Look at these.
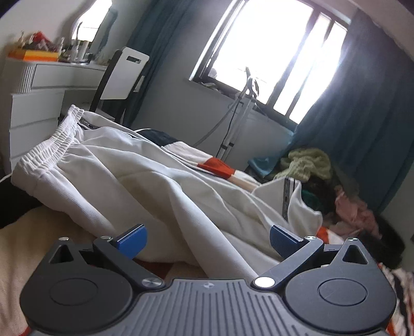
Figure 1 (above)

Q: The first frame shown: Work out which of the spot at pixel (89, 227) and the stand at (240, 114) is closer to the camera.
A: spot at pixel (89, 227)
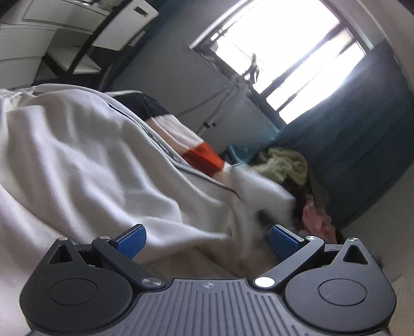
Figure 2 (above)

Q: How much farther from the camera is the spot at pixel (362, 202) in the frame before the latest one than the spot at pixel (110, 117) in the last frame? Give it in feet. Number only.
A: 3.2
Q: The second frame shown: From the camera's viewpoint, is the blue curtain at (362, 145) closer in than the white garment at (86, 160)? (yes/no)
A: No.
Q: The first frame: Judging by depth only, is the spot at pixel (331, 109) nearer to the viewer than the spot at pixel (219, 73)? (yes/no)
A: Yes.
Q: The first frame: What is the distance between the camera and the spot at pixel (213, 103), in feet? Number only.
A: 5.4
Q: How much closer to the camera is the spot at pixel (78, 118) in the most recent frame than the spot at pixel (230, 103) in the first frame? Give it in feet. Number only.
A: 4.6
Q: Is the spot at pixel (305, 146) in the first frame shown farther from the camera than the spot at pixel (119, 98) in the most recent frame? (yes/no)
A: Yes.
